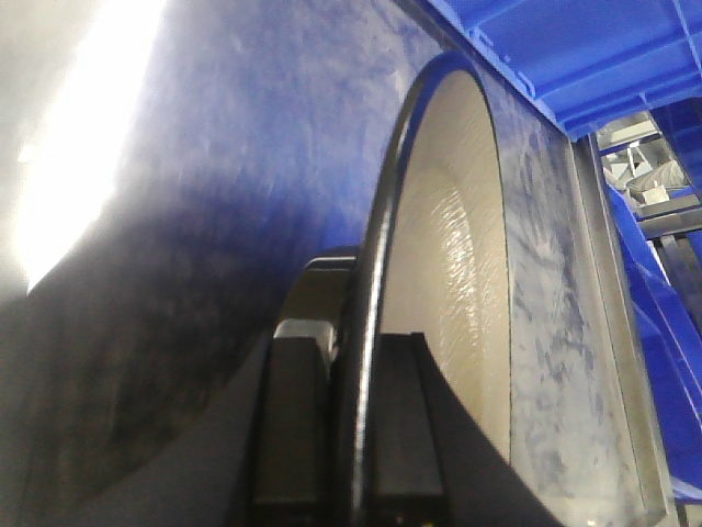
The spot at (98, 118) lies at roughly 0.164 meters from the camera.
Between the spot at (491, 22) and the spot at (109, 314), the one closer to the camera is the spot at (109, 314).
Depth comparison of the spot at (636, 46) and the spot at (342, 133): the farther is the spot at (636, 46).
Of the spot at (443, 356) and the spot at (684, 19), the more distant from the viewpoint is the spot at (684, 19).
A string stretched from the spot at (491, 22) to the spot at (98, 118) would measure 0.328 meters.
